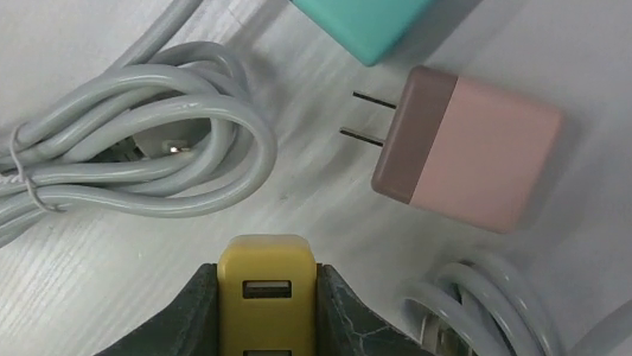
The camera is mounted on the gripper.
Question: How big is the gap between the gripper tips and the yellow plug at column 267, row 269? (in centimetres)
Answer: Approximately 1.8 centimetres.

